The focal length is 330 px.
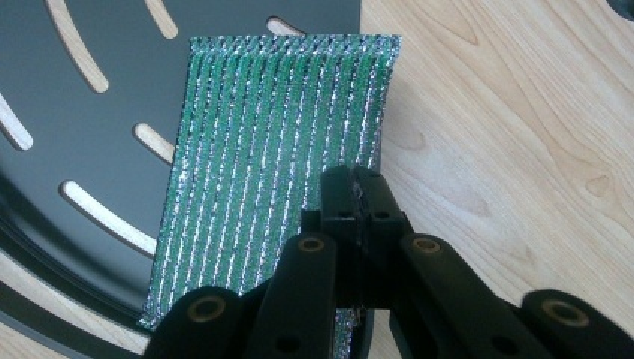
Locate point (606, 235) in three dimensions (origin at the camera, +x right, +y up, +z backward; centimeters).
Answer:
(16.3, -3.2, -18.1)

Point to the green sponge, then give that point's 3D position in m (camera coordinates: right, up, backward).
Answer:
(269,157), at (-0.018, 0.008, -0.124)

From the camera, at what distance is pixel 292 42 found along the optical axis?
12.1 cm

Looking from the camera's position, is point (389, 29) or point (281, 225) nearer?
point (281, 225)

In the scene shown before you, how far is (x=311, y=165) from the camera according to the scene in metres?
0.123

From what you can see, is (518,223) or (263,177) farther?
(518,223)

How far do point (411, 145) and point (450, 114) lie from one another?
28 mm

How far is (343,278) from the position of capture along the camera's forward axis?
0.266 ft

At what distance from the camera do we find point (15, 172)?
141mm

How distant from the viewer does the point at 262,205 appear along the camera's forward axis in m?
0.125

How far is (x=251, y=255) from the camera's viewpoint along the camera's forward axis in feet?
0.412

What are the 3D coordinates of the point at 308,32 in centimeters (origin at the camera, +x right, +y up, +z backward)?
(-0.4, 7.3, -16.2)

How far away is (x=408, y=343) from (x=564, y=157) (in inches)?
6.64

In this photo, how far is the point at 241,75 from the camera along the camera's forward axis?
124 millimetres

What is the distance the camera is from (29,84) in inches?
5.66

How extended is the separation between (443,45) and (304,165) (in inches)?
4.26

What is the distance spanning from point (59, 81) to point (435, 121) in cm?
18.1

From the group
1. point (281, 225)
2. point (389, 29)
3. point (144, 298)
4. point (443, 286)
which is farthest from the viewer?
point (389, 29)
